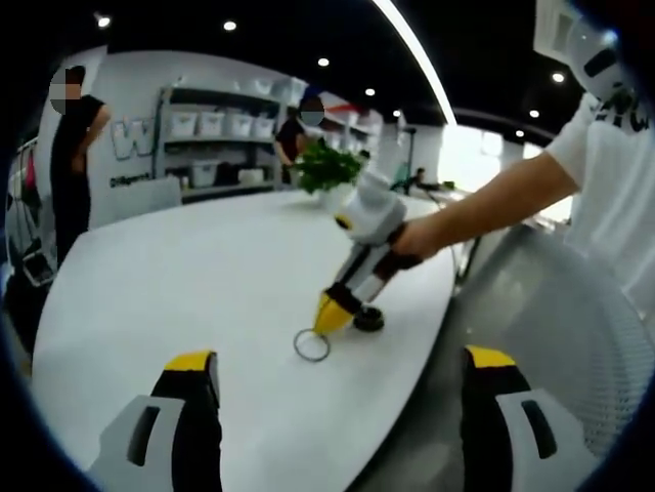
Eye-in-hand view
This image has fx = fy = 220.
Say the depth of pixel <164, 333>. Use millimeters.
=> about 210 millimeters
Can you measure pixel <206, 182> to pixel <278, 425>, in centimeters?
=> about 251.9 centimeters
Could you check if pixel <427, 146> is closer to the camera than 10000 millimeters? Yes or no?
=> yes
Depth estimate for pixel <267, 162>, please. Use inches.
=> about 114.8 inches
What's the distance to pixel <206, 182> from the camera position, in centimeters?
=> about 203.8 centimeters
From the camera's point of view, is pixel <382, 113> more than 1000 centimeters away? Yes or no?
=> no
